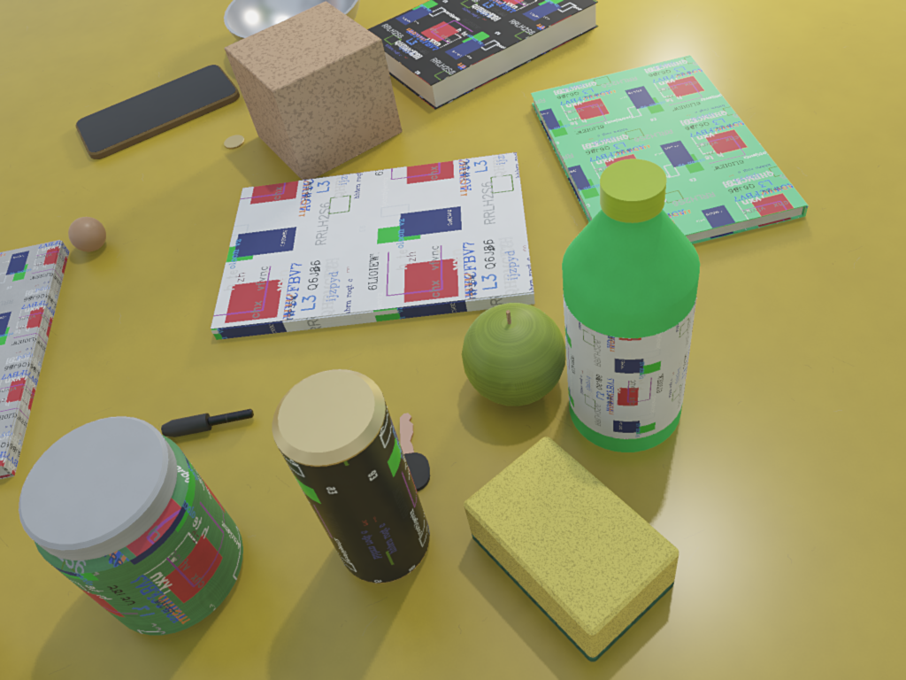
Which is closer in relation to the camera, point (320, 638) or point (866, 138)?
point (320, 638)

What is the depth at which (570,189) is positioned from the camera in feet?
2.106

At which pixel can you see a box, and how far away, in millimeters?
(317, 88), 648 millimeters

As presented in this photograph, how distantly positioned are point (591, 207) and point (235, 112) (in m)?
0.385

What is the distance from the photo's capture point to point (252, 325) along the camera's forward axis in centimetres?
57.9

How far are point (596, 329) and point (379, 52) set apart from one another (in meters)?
0.371

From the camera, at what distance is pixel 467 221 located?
61.7 centimetres

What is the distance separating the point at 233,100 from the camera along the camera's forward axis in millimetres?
795

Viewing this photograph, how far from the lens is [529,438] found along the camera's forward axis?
0.497 meters

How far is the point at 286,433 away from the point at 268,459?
0.166m

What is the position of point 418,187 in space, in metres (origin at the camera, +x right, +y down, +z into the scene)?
(-0.028, -0.124, 0.652)

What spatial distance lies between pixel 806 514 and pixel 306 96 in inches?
18.70

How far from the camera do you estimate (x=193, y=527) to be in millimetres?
408

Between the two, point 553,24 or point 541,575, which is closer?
point 541,575

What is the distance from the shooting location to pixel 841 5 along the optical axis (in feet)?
2.481

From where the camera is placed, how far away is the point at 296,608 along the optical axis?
447 mm

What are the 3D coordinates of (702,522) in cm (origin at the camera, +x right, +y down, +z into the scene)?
(13.9, 10.2, 44.6)

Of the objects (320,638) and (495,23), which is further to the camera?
(495,23)

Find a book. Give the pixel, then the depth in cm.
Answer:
[674, 137], 64.7 cm
